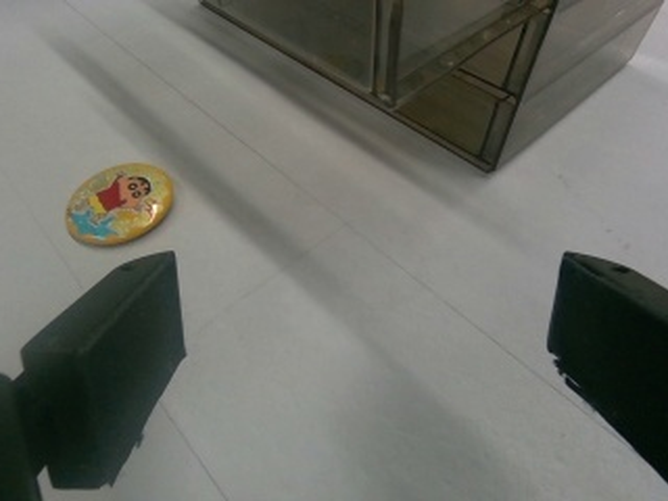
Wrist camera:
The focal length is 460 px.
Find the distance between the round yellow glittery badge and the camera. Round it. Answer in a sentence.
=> The distance between the camera and the round yellow glittery badge comes out to 18 centimeters.
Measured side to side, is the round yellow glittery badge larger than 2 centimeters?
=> Yes.
